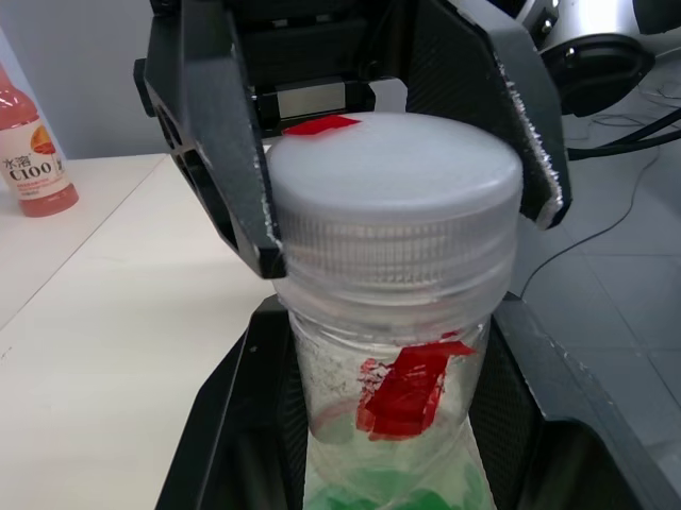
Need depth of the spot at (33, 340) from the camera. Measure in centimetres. 32.2
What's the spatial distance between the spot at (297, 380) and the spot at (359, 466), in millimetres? 21
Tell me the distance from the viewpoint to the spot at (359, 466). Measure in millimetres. 71
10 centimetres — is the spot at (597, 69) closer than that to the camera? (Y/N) N.
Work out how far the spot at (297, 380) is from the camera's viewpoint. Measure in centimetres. 6.5
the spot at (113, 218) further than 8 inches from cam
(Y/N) Y.
